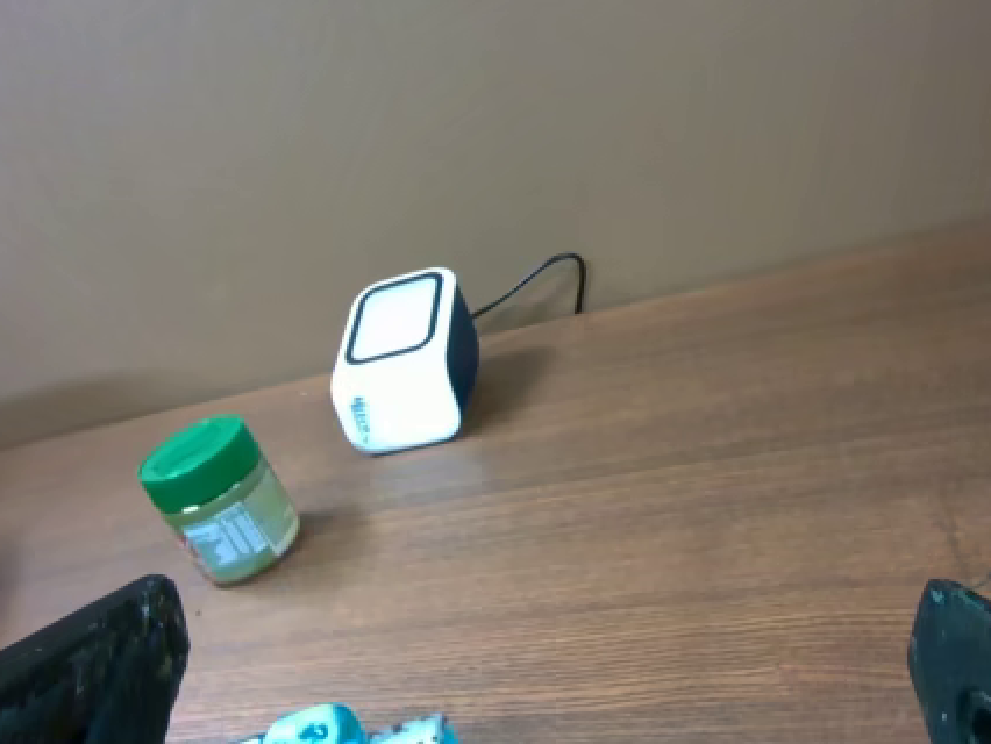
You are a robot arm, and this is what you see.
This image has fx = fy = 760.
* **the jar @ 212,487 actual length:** 10 centimeters
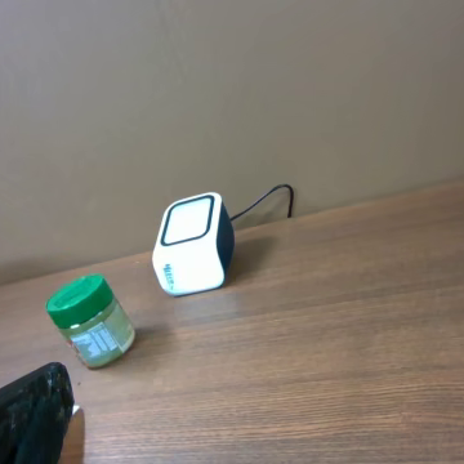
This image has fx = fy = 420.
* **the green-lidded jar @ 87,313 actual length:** 10 centimeters
